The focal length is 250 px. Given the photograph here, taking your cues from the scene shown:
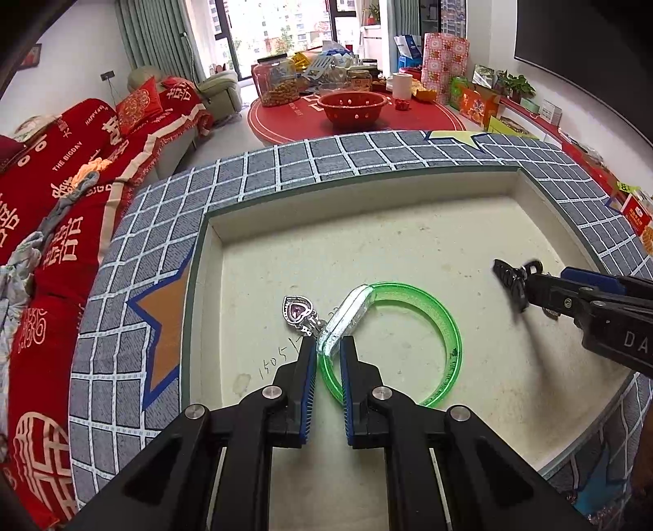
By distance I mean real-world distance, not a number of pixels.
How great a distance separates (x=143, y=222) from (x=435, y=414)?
33.5 cm

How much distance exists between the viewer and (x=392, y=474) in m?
0.047

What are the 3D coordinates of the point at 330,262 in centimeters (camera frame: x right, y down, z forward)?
(0.1, -1.2, 17.1)

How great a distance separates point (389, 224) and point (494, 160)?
0.209 metres

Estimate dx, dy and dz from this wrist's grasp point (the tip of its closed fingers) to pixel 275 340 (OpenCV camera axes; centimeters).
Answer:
(-3.2, 0.1, 1.3)

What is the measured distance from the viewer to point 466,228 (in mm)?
178

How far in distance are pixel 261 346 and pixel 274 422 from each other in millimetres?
79

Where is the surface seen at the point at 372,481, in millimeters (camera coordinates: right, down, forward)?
(21, 100, 94)

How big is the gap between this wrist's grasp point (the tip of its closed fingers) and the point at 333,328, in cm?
0.9

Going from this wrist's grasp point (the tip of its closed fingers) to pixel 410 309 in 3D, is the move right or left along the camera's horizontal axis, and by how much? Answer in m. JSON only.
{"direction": "right", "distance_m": 0.048}

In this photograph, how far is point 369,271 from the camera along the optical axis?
16.3cm

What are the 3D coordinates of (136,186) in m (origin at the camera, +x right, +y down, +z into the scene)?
(-0.790, -0.384, 0.757)

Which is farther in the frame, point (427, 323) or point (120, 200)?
point (120, 200)

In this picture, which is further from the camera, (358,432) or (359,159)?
(359,159)

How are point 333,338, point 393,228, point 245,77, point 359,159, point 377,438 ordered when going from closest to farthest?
point 377,438
point 333,338
point 393,228
point 359,159
point 245,77

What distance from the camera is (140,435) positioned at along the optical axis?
0.111 m

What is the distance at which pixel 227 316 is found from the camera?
0.512 feet

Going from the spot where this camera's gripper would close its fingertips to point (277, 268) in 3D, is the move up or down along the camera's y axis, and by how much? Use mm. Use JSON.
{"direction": "up", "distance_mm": 43}

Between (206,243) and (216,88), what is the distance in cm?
224.2

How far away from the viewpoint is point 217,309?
6.18 inches

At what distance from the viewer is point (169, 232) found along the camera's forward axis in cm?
21.9

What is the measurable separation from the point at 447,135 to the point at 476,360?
0.310 m

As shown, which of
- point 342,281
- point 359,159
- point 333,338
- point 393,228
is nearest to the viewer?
point 333,338

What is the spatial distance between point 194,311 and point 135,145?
4.442 feet

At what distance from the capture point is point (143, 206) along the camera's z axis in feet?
0.852

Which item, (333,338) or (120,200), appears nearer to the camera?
(333,338)

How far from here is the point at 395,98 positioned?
0.734m
